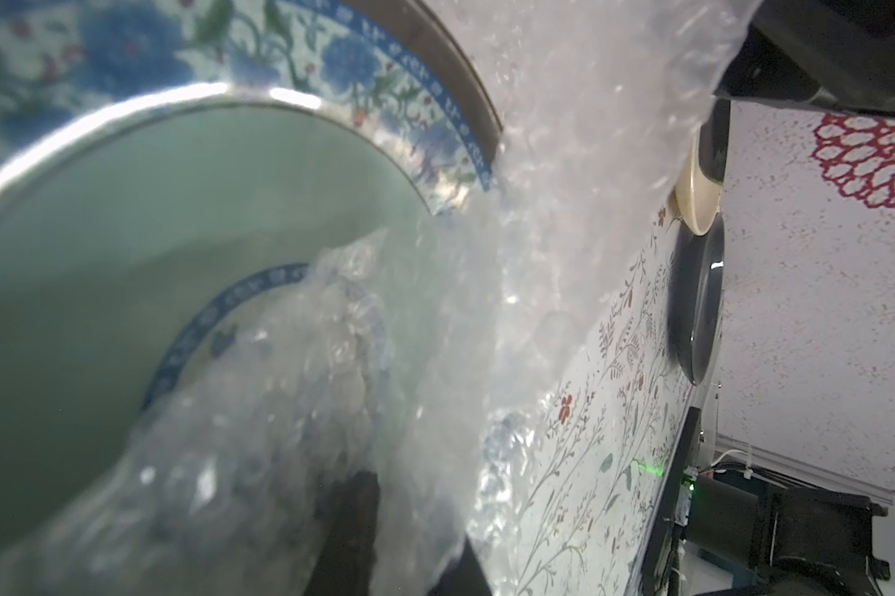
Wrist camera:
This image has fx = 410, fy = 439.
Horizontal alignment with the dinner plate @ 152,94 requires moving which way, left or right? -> left
